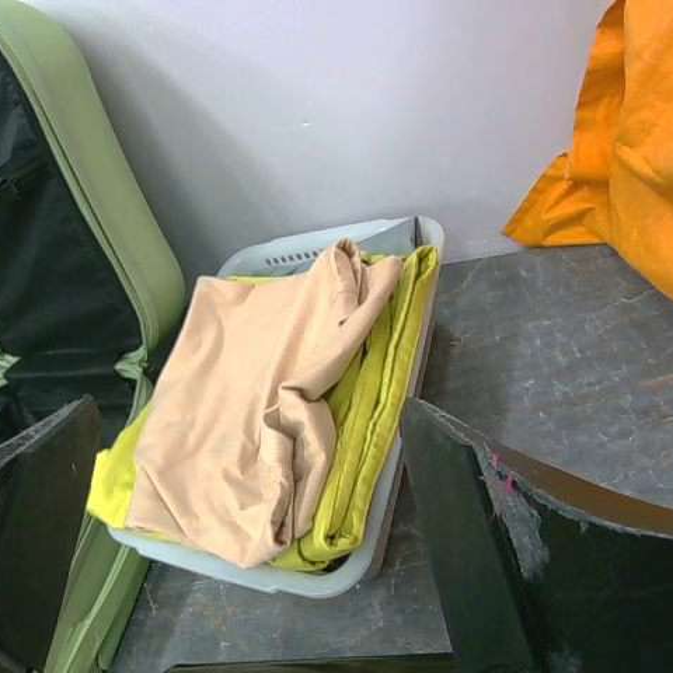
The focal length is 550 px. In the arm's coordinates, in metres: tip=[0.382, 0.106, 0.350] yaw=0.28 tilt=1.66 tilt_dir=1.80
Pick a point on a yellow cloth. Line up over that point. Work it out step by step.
Yellow cloth: at (628, 189)
Where the gripper would land: below the image
Error right in the image ≈ 0.204 m
Error up in the image ≈ 0.291 m
Image right, in the arm's axes = (cos(yaw), sin(yaw)) = (cos(0.28), sin(0.28)) = (0.961, 0.276)
Image up, in the arm's axes = (-sin(yaw), cos(yaw)) = (-0.276, 0.961)
Move = error right × image right + error up × image up = 0.204 × (0.961, 0.276) + 0.291 × (-0.276, 0.961) = (0.116, 0.336) m
New position = tip + move = (0.382, 0.106) + (0.116, 0.336) = (0.498, 0.442) m
Distance to move = √(0.116² + 0.336²) = 0.355 m
Already lined up (within 0.02 m)? 0.355 ≥ 0.02, so no
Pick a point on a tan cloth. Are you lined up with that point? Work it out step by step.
Tan cloth: at (236, 442)
Where the gripper would land: below the image
Error right in the image ≈ -0.131 m
Error up in the image ≈ 0.156 m
Image right, in the arm's axes = (cos(yaw), sin(yaw)) = (cos(0.28), sin(0.28)) = (0.961, 0.276)
Image up, in the arm's axes = (-sin(yaw), cos(yaw)) = (-0.276, 0.961)
Move = error right × image right + error up × image up = -0.131 × (0.961, 0.276) + 0.156 × (-0.276, 0.961) = (-0.169, 0.114) m
New position = tip + move = (0.382, 0.106) + (-0.169, 0.114) = (0.213, 0.220) m
Distance to move = √((-0.169)² + 0.114²) = 0.204 m
Lined up (within 0.02 m)? 0.204 ≥ 0.02, so no
